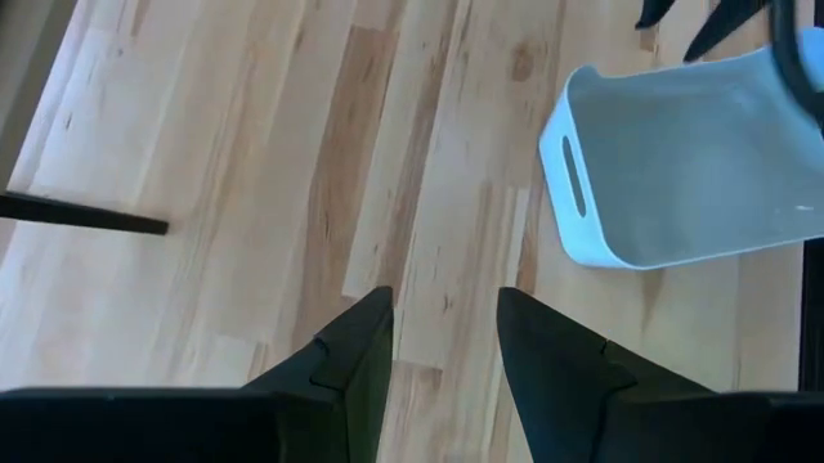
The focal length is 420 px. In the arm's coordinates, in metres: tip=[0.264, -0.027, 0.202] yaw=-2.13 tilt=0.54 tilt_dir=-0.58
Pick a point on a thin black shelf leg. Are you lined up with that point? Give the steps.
Thin black shelf leg: at (27, 207)
Spot straight below the gripper: (425, 313)
Offset right in the image ≈ -0.209 m
Offset up in the image ≈ 0.052 m
Image right, in the arm's axes = (cos(yaw), sin(yaw)) = (cos(-2.13), sin(-2.13)) = (-0.531, -0.848)
Image up, in the arm's axes = (-sin(yaw), cos(yaw)) = (0.848, -0.531)
Move = offset right · image right + offset up · image up = -0.209 · (-0.531, -0.848) + 0.052 · (0.848, -0.531) = (0.155, 0.150) m
Target = tip + move = (0.264, -0.027) + (0.155, 0.150) = (0.419, 0.123) m
Length of the move = √(0.155² + 0.150²) = 0.216 m
Lined up (within 0.02 m)? 0.216 ≥ 0.02, so no
